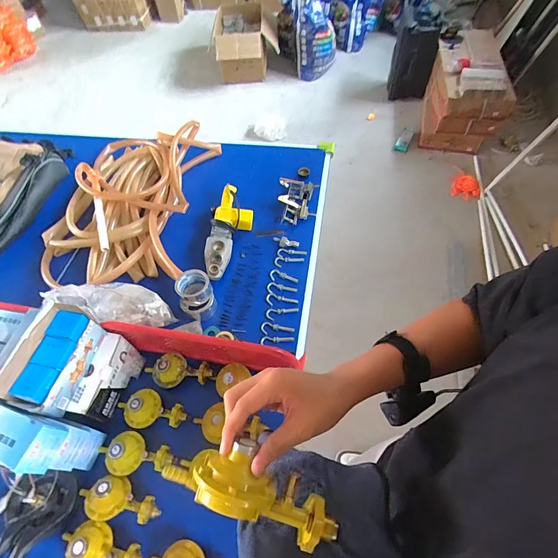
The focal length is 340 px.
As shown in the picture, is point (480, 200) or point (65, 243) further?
point (480, 200)

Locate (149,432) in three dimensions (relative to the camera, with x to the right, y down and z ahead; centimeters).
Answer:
(-29.1, 34.6, 76.3)

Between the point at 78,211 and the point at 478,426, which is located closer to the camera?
the point at 478,426

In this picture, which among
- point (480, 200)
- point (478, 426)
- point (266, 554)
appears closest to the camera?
point (478, 426)

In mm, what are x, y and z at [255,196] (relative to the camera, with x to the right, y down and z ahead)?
(-79, -283, 1160)

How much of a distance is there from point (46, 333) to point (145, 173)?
2.618 ft

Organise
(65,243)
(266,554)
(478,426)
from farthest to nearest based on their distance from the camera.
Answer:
(65,243)
(266,554)
(478,426)

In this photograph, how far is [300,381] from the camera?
35.6cm

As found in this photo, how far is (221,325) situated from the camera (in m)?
0.920

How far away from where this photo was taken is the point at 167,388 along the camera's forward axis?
0.810 metres

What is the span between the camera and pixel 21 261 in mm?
1174

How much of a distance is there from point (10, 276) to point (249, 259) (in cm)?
83.3

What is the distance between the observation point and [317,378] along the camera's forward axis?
0.371 m

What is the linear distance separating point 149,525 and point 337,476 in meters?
0.504

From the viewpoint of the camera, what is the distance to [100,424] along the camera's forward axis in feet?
2.477

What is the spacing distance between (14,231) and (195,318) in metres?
0.758

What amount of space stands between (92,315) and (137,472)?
0.346m

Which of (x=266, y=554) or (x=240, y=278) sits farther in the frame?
(x=240, y=278)

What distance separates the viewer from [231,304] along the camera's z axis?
957mm

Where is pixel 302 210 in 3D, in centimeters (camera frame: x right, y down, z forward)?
(7.7, -22.3, 110.2)

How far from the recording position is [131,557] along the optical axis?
0.629m

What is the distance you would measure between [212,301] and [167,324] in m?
0.134

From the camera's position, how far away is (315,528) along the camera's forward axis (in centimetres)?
31.4
